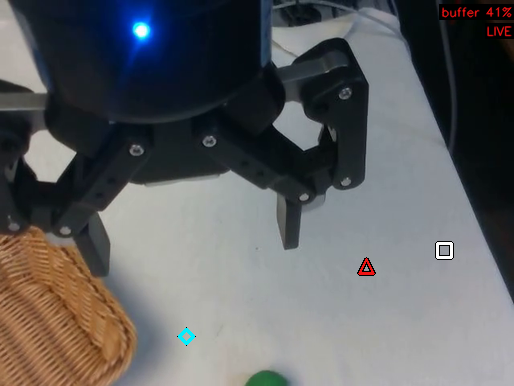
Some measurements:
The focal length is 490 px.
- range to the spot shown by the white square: 54.7 cm.
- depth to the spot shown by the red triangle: 52.8 cm.
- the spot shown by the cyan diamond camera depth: 47.0 cm.
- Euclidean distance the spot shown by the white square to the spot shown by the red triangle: 9.5 cm.
